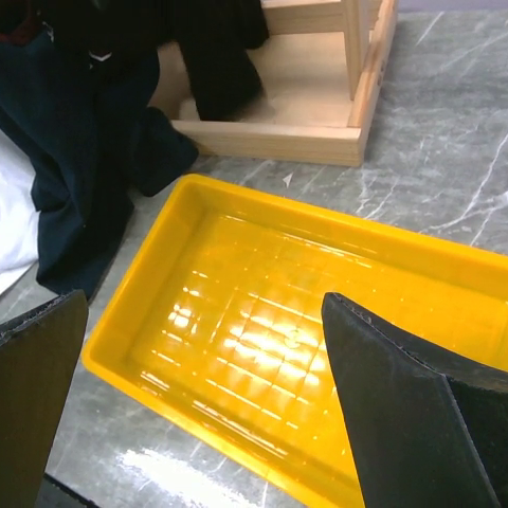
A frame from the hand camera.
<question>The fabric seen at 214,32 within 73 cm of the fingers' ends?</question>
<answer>yes</answer>
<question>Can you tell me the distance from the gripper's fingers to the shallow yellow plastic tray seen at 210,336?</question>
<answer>About 32.2 cm straight-line.</answer>
